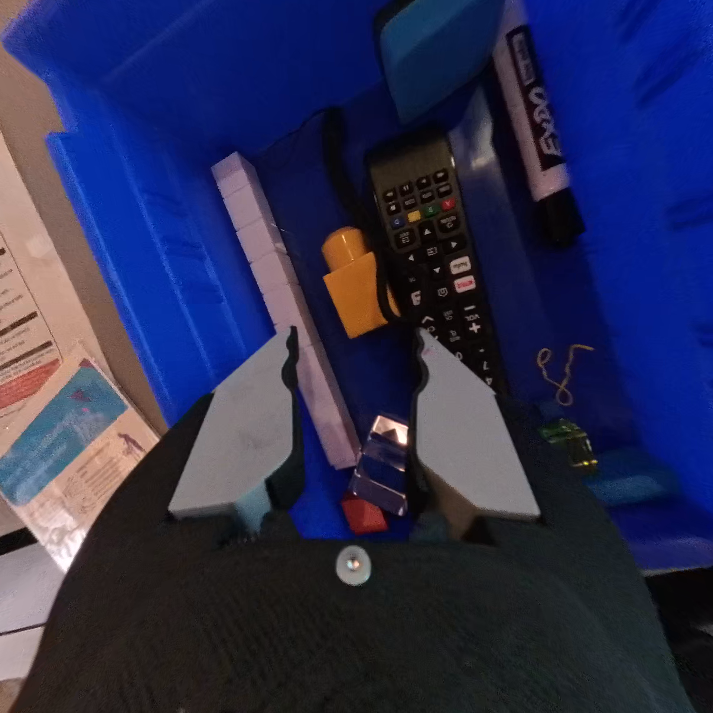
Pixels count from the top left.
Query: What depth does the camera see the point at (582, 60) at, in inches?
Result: 4.8 inches
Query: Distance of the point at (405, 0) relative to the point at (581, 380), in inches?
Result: 7.7 inches
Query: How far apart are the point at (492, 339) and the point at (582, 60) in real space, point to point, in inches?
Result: 4.7 inches
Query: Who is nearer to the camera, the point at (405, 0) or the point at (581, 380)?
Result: the point at (405, 0)
